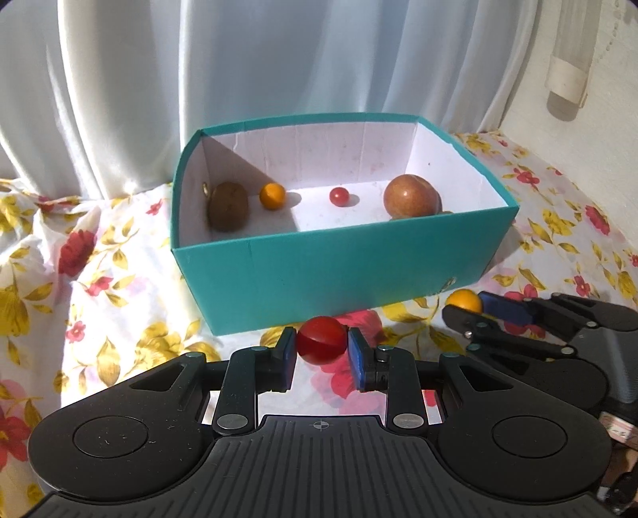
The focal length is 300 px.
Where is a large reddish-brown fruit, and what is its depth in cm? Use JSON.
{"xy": [411, 196], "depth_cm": 32.0}
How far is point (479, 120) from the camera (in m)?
0.59
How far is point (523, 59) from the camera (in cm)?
45.6
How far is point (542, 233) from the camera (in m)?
0.37
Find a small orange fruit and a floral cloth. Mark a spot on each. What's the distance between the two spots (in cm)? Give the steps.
Small orange fruit: pixel (272, 195), depth ≈ 34.8 cm
Floral cloth: pixel (100, 279), depth ≈ 28.1 cm
Gap in the image plane ≈ 22.4 cm
Depth gap = 34.8 − 28.1 = 6.7 cm
Total distance = √(gap in the image plane² + depth gap²) = √(22.4² + 6.7²) = 23.4 cm
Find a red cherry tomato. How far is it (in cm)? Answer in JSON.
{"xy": [321, 346], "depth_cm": 13.1}
